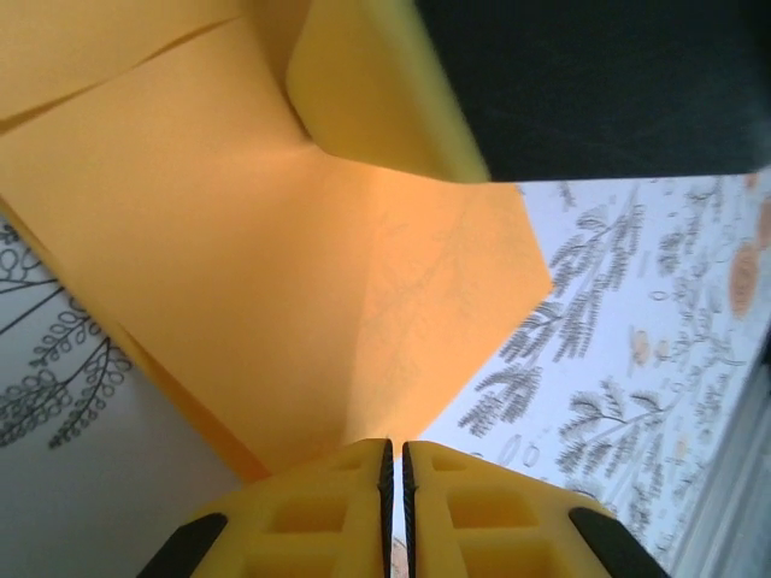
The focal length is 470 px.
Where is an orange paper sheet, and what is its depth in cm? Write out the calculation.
Location: (311, 298)
Opposite edges: (136, 69), (445, 404)
Size in the image = sqrt((445 - 136)^2 + (404 - 69)^2) = 456 px
True size: about 9.4 cm
Depth = focal length * true size / size in the image = 470 * 9.4 / 456 = 9.7 cm
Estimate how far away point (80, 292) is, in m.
0.070
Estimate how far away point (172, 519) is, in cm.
8.2
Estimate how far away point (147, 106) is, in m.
0.073
